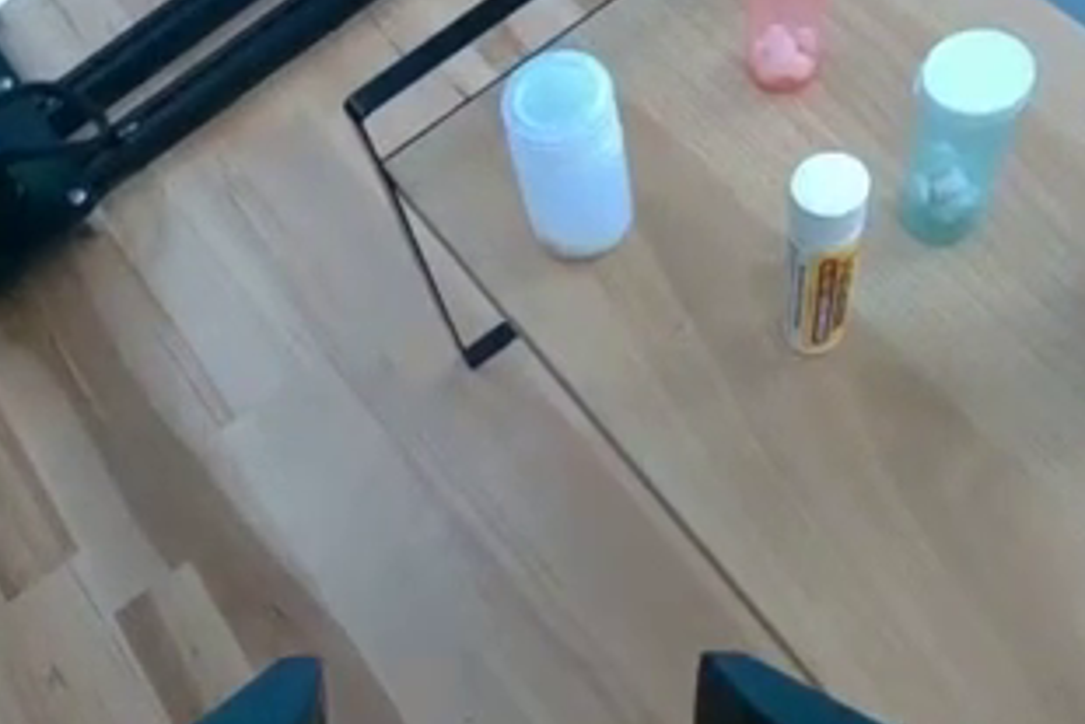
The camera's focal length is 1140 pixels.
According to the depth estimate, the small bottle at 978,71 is 286 millimetres from the camera.
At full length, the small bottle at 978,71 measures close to 63 millimetres.
